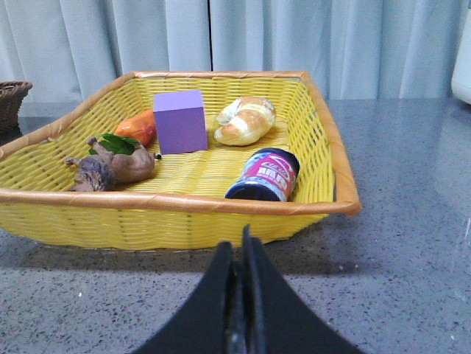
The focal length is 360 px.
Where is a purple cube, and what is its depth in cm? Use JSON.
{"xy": [179, 110], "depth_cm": 42.9}
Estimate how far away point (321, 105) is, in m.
0.403
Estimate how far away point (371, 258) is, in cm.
26.6
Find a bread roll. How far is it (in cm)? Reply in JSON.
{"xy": [247, 118], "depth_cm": 45.0}
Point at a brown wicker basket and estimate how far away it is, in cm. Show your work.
Location: (13, 91)
Endpoints: (16, 81), (16, 126)
Span in the image = 126 - 81 = 45 px
True span ≈ 7.6 cm
Depth = focal length × true span / span in the image = 360 × 7.6 / 45 = 60.8 cm
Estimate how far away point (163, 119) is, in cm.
43.1
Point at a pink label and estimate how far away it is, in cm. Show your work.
Location: (272, 167)
Endpoints: (254, 162), (293, 180)
Span in the image = √((293 - 254)² + (180 - 162)²) = 43 px
True span ≈ 3.7 cm
Depth = focal length × true span / span in the image = 360 × 3.7 / 43 = 31.0 cm
